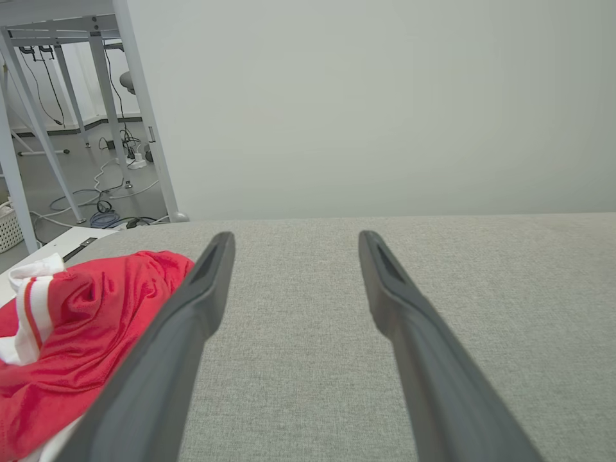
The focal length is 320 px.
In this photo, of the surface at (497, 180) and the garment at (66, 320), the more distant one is the surface at (497, 180).
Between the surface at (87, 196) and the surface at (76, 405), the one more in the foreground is the surface at (76, 405).
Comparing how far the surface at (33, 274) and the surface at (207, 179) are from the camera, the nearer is the surface at (33, 274).
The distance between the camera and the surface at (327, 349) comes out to 27.0 centimeters.
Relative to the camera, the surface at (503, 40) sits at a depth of 54.2 centimeters.
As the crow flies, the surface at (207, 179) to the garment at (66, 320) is 52.8 centimeters.
